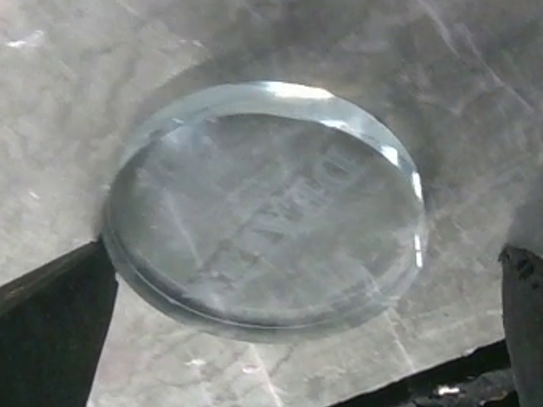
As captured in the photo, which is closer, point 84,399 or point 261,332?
point 84,399

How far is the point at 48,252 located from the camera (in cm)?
15.7

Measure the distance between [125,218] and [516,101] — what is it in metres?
0.081

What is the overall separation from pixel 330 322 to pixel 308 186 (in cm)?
4.0

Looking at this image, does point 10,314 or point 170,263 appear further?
point 170,263

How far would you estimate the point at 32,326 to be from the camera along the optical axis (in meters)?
0.115

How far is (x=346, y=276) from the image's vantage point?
150 millimetres

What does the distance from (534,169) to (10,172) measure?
0.103 m

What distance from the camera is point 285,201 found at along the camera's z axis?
0.460ft

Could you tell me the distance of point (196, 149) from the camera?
0.134 metres

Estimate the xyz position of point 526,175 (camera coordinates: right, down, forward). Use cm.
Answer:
(5.0, -0.6, 13.3)

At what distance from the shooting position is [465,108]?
123 millimetres

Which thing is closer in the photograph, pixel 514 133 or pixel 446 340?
pixel 514 133

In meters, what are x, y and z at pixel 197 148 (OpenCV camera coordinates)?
(-0.014, -0.011, 0.134)

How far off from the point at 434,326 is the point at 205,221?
0.062m

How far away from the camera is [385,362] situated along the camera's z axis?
177 mm

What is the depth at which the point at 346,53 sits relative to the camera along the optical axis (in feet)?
0.386

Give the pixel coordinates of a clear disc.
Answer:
(263, 207)
